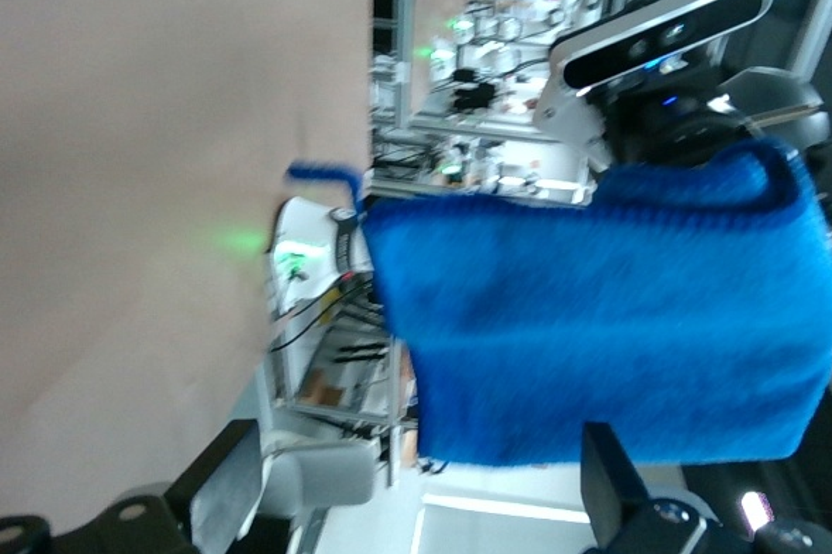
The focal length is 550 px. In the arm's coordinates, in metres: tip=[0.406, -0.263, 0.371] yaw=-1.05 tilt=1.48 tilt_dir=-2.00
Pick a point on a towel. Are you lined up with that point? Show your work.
Towel: pixel (609, 313)
Spot straight below the gripper: left of the image
Gap right in the image ≈ 0.059 m
Gap up in the image ≈ -0.010 m
Image right, in the arm's axes = (cos(yaw), sin(yaw)) = (cos(-1.05), sin(-1.05)) = (0.498, -0.867)
Image up, in the arm's axes = (-sin(yaw), cos(yaw)) = (0.867, 0.498)
Move = gap right × image right + gap up × image up = 0.059 × (0.498, -0.867) + (-0.010) × (0.867, 0.498) = (0.021, -0.056) m
Goal = tip + move = (0.406, -0.263) + (0.021, -0.056) = (0.427, -0.319) m
Distance to move = √(0.021² + (-0.056)²) = 0.060 m
Lined up (within 0.02 m)? 0.060 ≥ 0.02, so no
